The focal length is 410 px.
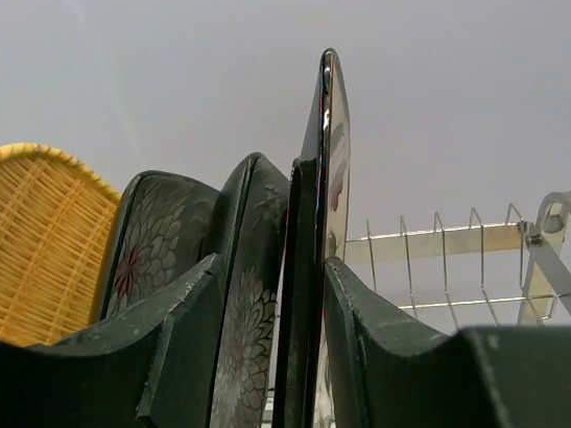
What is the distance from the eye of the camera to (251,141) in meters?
0.431

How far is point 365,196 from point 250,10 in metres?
0.220

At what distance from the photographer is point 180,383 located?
9.3 centimetres

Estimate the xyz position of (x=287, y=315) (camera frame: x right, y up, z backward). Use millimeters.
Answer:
(1, -34, -135)

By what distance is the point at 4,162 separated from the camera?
0.258 meters

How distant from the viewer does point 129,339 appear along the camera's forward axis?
7.2 cm

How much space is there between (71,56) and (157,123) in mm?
99

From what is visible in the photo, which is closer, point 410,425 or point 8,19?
point 410,425

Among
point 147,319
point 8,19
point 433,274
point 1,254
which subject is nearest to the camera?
point 147,319

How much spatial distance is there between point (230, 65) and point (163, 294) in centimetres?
32.8

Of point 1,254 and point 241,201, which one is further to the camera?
point 1,254

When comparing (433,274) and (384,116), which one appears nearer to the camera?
(384,116)

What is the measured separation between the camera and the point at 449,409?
3.9 centimetres

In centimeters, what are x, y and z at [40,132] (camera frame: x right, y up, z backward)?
(-26.5, 8.8, -44.0)

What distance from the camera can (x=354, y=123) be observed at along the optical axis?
40.9cm

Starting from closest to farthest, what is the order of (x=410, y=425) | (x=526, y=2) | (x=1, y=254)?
(x=410, y=425), (x=1, y=254), (x=526, y=2)

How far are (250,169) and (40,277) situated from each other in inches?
7.68

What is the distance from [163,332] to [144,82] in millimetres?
375

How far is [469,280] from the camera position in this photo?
511 mm

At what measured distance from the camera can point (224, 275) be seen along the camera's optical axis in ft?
0.501

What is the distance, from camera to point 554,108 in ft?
1.256

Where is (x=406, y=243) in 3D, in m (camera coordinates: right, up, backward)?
(0.105, -0.026, -0.354)

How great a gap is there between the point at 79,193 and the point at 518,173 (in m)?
0.414
